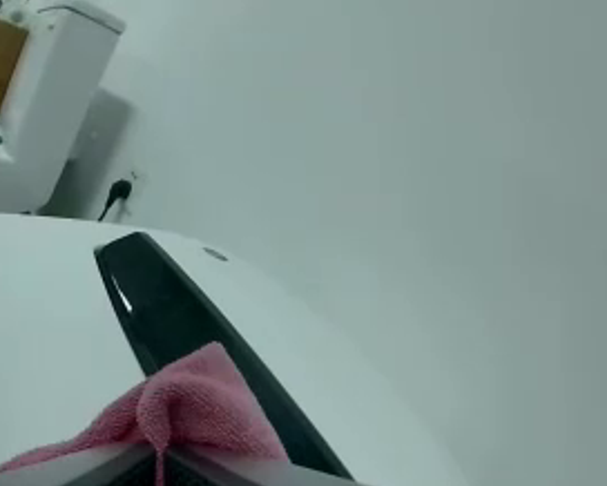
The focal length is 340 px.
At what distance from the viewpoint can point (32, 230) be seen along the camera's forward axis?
0.176 meters

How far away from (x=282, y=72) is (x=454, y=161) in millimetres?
265

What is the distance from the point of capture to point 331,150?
43.8 centimetres

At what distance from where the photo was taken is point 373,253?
0.398 metres

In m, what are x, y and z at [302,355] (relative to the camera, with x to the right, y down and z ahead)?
(0.002, 0.072, 0.219)

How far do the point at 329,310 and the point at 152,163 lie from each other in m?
0.418

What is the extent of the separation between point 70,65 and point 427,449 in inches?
29.04

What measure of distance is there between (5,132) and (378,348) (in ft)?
2.641

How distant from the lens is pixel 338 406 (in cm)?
19.3

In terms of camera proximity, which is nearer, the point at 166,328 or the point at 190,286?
the point at 166,328

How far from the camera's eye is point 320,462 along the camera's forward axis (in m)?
0.133

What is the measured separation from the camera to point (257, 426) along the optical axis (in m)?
0.102

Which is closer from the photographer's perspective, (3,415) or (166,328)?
(3,415)

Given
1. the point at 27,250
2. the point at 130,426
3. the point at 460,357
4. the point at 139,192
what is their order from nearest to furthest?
the point at 130,426 → the point at 27,250 → the point at 460,357 → the point at 139,192

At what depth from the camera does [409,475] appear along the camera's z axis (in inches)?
7.23

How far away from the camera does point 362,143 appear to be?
422 millimetres

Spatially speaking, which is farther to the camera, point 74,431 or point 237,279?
point 237,279

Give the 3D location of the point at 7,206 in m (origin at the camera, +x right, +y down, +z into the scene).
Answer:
(-0.587, -0.093, 0.507)

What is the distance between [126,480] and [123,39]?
982 mm

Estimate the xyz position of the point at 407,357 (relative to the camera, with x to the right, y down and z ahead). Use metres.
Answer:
(0.114, 0.117, 0.365)

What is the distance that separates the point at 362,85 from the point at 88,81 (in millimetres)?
489

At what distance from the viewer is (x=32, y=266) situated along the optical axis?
14.9cm

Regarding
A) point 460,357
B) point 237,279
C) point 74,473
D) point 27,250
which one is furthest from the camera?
point 460,357
